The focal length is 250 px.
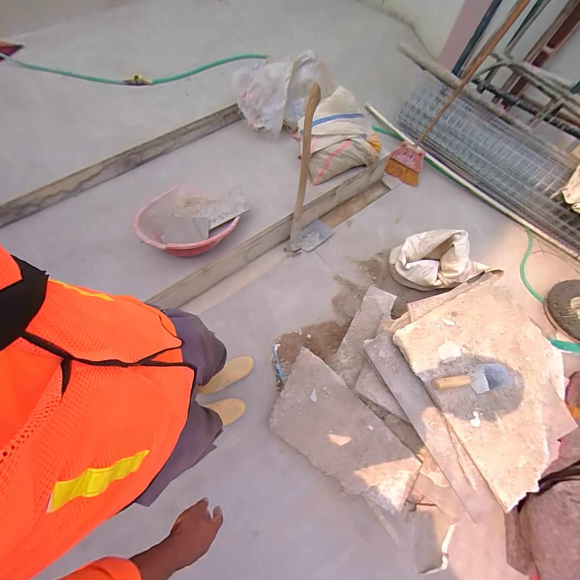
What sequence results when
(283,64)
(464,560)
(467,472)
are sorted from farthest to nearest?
(283,64) > (464,560) > (467,472)

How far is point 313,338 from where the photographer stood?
1.271 metres

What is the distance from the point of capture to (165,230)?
1.177 m

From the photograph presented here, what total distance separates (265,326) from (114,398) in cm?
105.5

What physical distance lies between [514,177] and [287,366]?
1.692 m

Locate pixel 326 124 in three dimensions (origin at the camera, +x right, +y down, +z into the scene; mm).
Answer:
(190, -846, 1271)

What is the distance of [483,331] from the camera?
0.940m

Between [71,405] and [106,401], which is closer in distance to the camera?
[71,405]

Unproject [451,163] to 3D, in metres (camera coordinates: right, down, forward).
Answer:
(1.034, -0.808, 1.591)

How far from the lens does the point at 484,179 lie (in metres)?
1.552

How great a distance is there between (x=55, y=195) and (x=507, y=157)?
2.504 metres

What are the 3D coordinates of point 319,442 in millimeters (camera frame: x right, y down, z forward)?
(120, 622, 1021)

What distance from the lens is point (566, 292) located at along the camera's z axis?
135.8 centimetres

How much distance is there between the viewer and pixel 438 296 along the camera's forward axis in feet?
3.317

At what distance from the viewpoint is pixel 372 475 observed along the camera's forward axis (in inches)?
36.78

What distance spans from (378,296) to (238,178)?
3.415 feet

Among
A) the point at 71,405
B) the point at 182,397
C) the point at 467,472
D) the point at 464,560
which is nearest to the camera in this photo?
the point at 71,405

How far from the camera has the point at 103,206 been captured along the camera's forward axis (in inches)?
54.83

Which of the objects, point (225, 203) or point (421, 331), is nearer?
point (421, 331)

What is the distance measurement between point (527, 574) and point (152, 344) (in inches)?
63.33

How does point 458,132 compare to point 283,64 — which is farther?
point 458,132

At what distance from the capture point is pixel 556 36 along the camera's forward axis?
4.374ft

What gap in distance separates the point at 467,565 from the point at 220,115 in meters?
2.498
